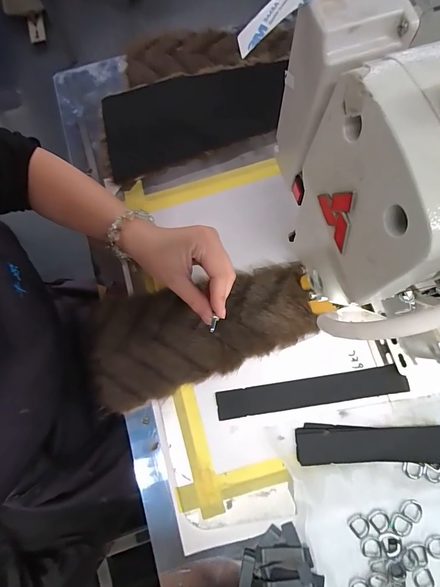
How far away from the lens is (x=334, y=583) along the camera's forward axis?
0.31m

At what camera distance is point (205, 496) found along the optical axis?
0.33 m

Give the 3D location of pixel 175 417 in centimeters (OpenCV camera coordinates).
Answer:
(-4.8, 13.5, 35.4)

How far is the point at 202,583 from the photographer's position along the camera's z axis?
1.178ft

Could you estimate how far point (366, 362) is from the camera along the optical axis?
0.36m

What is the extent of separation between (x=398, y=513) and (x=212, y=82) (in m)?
0.53

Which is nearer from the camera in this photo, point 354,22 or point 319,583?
point 354,22

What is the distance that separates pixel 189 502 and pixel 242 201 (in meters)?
0.34

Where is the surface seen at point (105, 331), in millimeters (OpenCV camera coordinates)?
(-127, 42, 362)

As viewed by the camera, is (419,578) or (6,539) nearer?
(419,578)

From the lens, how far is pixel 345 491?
0.32 metres

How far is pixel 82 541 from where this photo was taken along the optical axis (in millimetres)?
919

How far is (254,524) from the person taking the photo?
1.084ft

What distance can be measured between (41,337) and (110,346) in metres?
0.07

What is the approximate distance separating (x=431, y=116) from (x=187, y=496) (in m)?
0.37

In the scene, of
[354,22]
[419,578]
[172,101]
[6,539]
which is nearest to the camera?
[354,22]

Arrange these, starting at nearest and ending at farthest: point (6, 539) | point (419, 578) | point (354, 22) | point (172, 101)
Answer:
point (354, 22)
point (419, 578)
point (172, 101)
point (6, 539)

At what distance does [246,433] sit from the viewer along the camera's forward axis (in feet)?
1.14

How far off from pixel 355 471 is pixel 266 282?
0.697 ft

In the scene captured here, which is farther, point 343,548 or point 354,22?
point 343,548

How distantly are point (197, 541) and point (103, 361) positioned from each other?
206 millimetres

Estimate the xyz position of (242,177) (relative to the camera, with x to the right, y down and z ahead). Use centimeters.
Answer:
(2.9, -14.7, 41.2)

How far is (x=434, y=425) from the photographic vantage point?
335 mm
